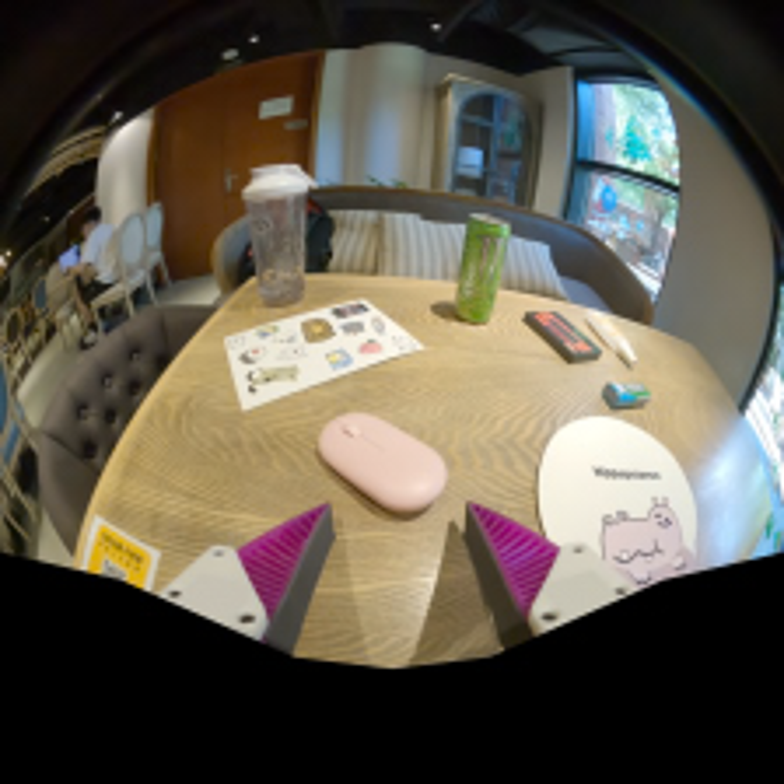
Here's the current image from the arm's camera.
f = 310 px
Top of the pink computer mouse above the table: 20 mm
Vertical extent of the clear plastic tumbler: 199 mm
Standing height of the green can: 141 mm
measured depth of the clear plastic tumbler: 311 mm
